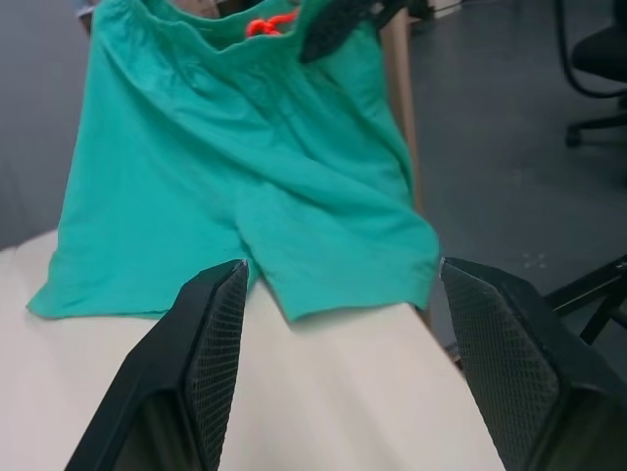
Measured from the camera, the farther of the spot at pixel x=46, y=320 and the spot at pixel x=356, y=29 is the spot at pixel x=46, y=320.
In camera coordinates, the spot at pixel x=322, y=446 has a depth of 20.5 centimeters.
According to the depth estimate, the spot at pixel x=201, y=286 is 8.2 centimeters from the camera.
